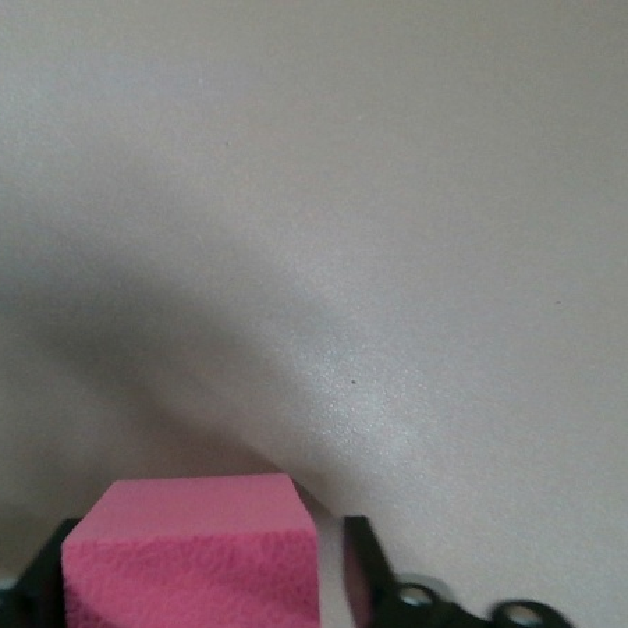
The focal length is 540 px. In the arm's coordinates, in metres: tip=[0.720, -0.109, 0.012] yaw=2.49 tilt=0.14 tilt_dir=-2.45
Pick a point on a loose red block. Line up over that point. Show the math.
Loose red block: pixel (194, 579)
Where the gripper would land: (217, 532)
Gap right in the image ≈ -0.004 m
Gap up in the image ≈ 0.004 m
Image right, in the arm's axes = (cos(yaw), sin(yaw)) = (cos(2.49), sin(2.49)) = (-0.795, 0.606)
Image up, in the arm's axes = (-sin(yaw), cos(yaw)) = (-0.606, -0.795)
Move = gap right · image right + gap up · image up = -0.004 · (-0.795, 0.606) + 0.004 · (-0.606, -0.795) = (0.001, -0.006) m
Target = tip + move = (0.720, -0.109) + (0.001, -0.006) = (0.721, -0.115) m
Distance to move = √(0.001² + (-0.006)²) = 0.006 m
Lined up before moving (within 0.02 m)? 0.006 < 0.02, so yes
